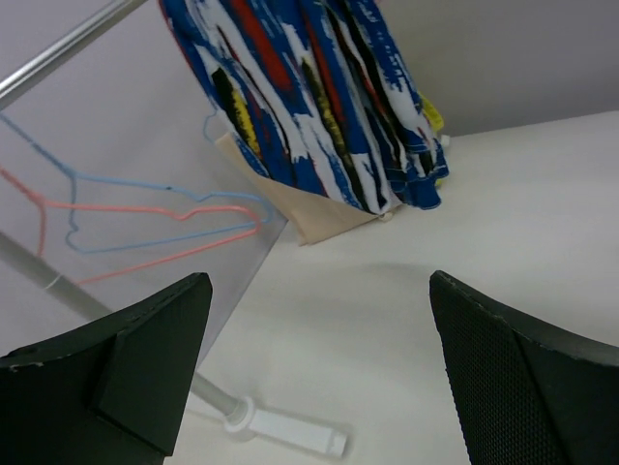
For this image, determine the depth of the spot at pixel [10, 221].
around 0.532 m
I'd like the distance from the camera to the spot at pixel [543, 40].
around 0.574 m
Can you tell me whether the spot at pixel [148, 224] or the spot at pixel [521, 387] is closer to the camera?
the spot at pixel [521, 387]
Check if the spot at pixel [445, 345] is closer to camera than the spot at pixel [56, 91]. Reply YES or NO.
YES
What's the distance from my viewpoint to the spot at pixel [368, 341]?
around 0.530 m
